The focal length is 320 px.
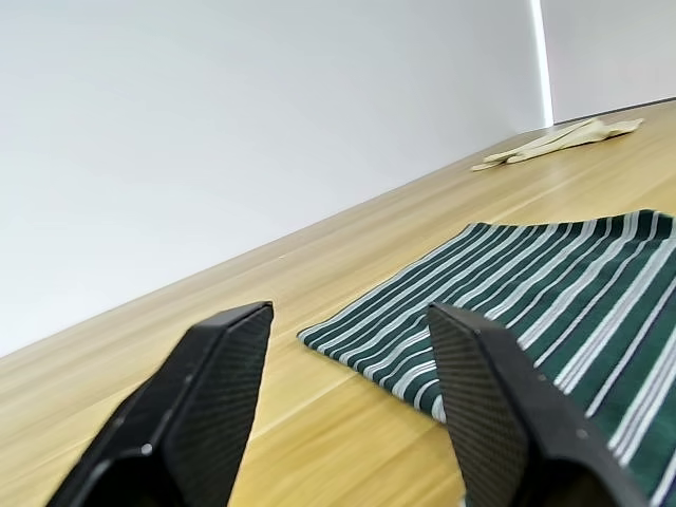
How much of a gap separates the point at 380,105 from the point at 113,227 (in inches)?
23.09

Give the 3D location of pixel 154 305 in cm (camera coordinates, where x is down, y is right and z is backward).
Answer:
(5.5, -30.9, -53.2)

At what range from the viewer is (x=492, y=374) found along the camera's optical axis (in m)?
0.06

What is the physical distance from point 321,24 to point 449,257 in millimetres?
558

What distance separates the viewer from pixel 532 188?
46.6cm

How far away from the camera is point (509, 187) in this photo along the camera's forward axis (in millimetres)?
515

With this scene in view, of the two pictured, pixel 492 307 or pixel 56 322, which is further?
pixel 56 322

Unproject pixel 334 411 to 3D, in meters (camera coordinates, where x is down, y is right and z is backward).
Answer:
(0.087, -0.004, -0.201)

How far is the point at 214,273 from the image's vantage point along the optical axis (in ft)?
1.95

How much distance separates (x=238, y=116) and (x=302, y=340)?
497 millimetres

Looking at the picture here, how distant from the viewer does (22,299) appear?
1.733ft

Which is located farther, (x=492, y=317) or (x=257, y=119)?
(x=257, y=119)

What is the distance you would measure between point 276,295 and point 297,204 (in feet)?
1.09

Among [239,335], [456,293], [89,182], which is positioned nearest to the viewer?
[239,335]

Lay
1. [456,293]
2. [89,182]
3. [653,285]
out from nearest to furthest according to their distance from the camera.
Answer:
1. [653,285]
2. [456,293]
3. [89,182]

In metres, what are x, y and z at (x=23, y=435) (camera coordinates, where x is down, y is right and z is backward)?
(0.150, -0.291, -0.287)

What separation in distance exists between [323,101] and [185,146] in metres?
0.28

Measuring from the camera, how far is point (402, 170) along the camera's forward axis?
775mm

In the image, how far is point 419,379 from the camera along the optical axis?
0.626 feet

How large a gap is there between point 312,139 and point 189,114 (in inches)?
9.06

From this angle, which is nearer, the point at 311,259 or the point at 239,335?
the point at 239,335

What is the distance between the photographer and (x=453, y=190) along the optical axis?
614mm

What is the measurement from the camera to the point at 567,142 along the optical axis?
0.63 m
